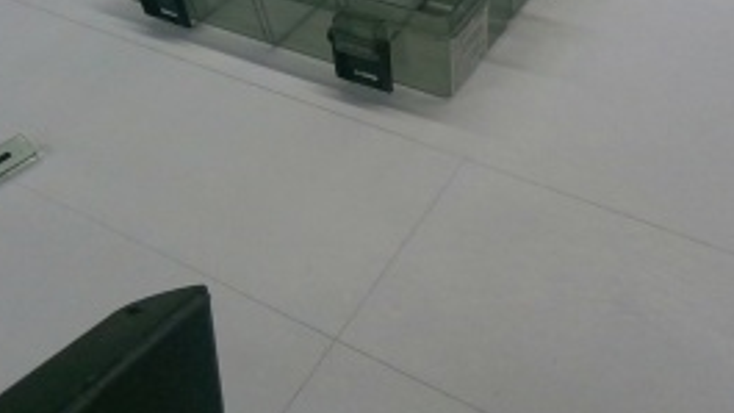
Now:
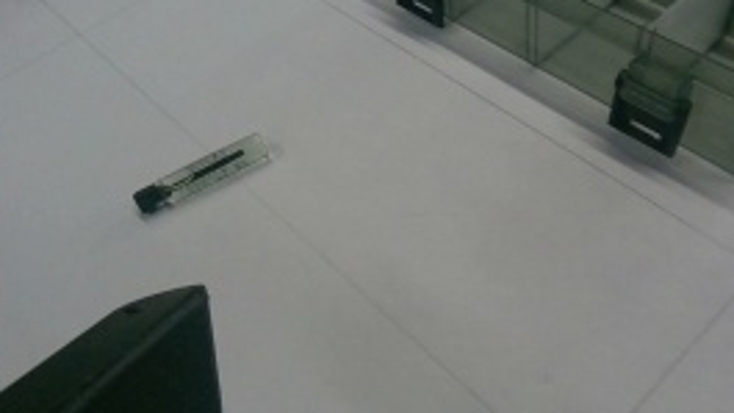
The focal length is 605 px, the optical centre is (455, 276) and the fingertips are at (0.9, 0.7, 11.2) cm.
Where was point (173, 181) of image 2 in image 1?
out of view
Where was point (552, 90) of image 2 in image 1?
[292, 61]
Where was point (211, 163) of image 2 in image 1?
out of view
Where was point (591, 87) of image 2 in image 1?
[322, 52]
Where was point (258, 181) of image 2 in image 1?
[30, 177]
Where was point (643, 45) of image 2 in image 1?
[342, 3]
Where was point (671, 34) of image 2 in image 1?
out of view
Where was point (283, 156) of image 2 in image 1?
[52, 153]
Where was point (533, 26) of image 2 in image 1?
[261, 9]
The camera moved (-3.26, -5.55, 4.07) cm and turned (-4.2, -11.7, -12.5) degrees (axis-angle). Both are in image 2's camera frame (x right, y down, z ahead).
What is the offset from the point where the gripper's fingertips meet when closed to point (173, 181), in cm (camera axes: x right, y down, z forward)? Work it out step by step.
In image 1: out of view, so can't triangulate
Depth by eye ≈ 22.6 cm
Right of the camera = (x − centre x) × depth ÷ focal length = (173 − 455) × 22.6 ÷ 605 = -10.5 cm
Down from the camera = (y − centre y) × depth ÷ focal length = (181 − 276) × 22.6 ÷ 605 = -3.5 cm
Offset = (right, down, depth) − fingertips = (-10.5, -3.5, 22.6) − (0.9, 0.7, 11.2) = (-11.4, -4.2, 11.4) cm
Is that point where the fingertips would close? no
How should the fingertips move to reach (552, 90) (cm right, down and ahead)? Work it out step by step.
In image 1: (292, 61)
Lens distortion: small
Corrected for the turn = (292, 61) rotated by (4.2, 11.7, 12.5) degrees = (470, -1)
Disparity in y = -1 − 90 = -91 px
Pixels from centre = -1 − 276 = -277 px
Depth = (focal length × move down − pixels from centre × move ahead) ÷ disparity = (605 × (-5.55) − (-277) × 4.07) ÷ (-91) = (-3357.75 − (-1127.39)) ÷ (-91) = -2230.36 ÷ (-91) = 24.5 cm
Right of the camera = (x − centre x) × depth ÷ focal length = (552 − 455) × 24.5 ÷ 605 = 3.9 cm
Down from the camera = (y − centre y) × depth ÷ focal length = (90 − 276) × 24.5 ÷ 605 = -7.5 cm
Offset = (right, down, depth) − fingertips = (3.9, -7.5, 24.5) − (0.9, 0.7, 11.2) = (3.0, -8.2, 13.3) cm
Is that point where the fingertips would close? no
